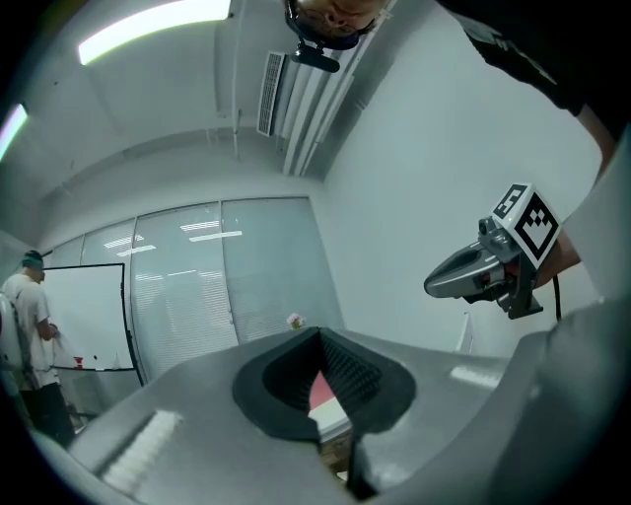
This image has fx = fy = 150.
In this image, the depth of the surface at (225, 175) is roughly 1.5m.
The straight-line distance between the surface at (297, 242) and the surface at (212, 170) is 1.4m.
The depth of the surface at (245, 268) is 1.3m.
